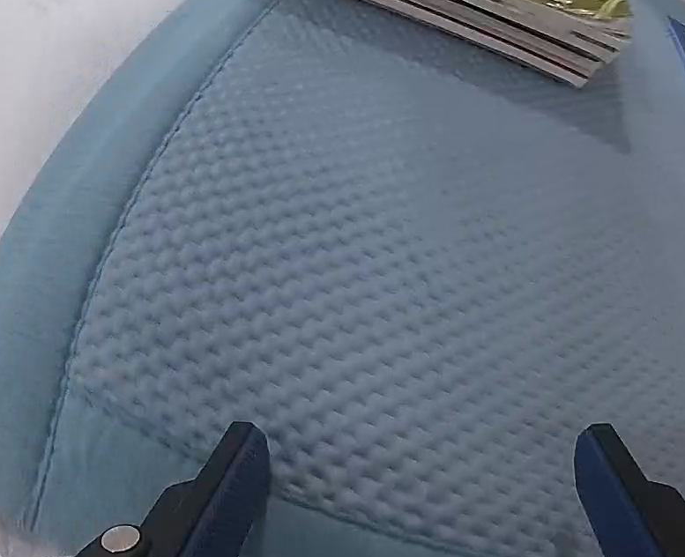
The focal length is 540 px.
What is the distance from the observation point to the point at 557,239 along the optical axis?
6.93 inches

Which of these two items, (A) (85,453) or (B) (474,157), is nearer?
(A) (85,453)

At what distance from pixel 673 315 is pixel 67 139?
0.219 m

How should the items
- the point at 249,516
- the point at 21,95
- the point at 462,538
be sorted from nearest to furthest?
the point at 249,516 → the point at 462,538 → the point at 21,95

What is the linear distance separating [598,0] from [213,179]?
186 mm

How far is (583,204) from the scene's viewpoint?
0.615 feet

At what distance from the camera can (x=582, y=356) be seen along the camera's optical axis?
0.155 metres

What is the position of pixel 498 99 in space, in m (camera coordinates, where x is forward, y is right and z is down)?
(0.206, 0.062, -0.073)

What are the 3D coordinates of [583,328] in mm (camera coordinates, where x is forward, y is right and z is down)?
(160, 76, 16)

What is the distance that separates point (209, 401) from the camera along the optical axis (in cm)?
12.8

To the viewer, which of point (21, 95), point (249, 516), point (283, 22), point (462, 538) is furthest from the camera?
point (283, 22)

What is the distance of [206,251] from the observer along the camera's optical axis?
14.7cm

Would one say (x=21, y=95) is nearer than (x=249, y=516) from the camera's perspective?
No

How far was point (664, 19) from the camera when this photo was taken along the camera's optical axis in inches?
12.19

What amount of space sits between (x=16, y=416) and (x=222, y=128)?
0.106 m

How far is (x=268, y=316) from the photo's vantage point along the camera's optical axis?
0.464ft

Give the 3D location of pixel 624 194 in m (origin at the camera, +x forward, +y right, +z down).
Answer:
(0.197, 0.113, -0.035)

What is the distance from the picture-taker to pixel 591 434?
99 millimetres

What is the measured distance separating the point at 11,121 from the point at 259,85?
9.3 cm

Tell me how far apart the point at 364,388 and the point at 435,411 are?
0.020 metres

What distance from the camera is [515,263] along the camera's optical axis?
0.547 feet

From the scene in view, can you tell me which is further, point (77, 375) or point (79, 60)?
point (79, 60)

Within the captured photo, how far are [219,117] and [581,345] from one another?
137 millimetres
